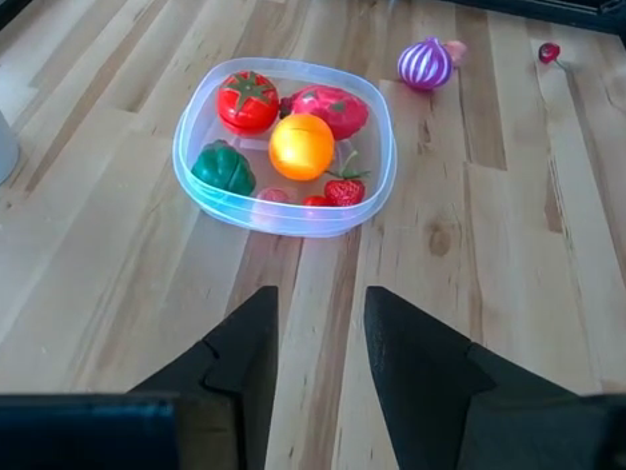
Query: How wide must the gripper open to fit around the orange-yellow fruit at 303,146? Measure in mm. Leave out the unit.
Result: 51
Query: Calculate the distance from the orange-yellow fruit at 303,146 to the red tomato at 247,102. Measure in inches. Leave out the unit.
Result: 2.6
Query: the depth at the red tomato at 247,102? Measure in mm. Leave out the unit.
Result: 352
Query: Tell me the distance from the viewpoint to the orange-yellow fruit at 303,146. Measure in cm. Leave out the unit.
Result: 32.8
